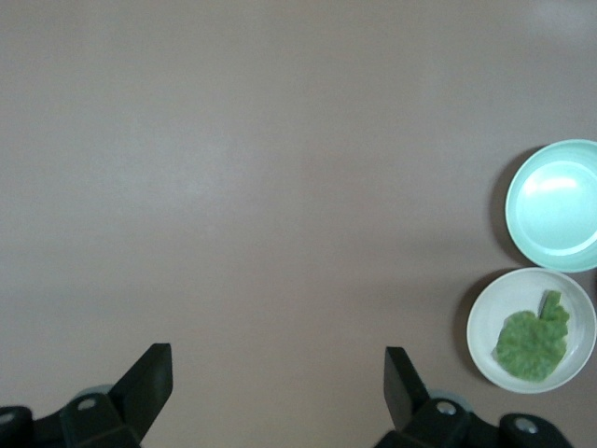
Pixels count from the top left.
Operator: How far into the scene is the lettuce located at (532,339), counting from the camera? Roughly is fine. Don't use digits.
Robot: fifty-seven centimetres
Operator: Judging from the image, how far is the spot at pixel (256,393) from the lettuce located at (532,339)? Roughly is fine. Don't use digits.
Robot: forty-five centimetres
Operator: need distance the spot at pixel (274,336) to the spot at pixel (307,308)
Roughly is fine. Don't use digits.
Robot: seven centimetres
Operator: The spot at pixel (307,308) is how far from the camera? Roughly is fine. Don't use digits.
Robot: fifty-eight centimetres
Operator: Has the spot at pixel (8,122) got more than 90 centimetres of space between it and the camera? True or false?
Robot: false
